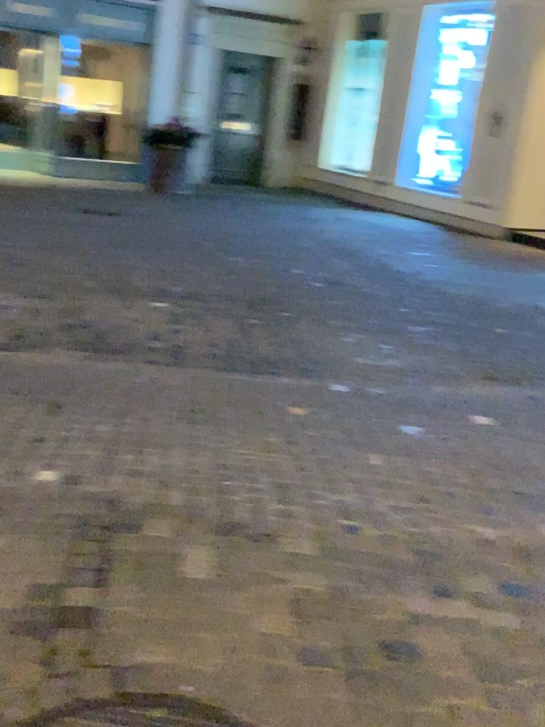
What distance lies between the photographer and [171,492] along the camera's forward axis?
3.18 meters

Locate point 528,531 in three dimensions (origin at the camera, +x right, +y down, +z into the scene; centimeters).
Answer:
(87, 57, 320)

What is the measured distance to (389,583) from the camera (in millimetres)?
2735

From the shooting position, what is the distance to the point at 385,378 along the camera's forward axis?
488cm

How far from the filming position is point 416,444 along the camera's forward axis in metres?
3.91

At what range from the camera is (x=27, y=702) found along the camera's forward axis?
2.07m

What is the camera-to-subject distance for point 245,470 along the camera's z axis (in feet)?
11.3

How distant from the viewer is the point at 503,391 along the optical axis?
4.86 m

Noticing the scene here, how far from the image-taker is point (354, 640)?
96.0 inches

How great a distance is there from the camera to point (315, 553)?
2.87 metres

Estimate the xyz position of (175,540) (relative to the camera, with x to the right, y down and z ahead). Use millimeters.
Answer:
(-298, 542, 2852)

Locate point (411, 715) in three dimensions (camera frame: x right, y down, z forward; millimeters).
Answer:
(319, 809, 2177)
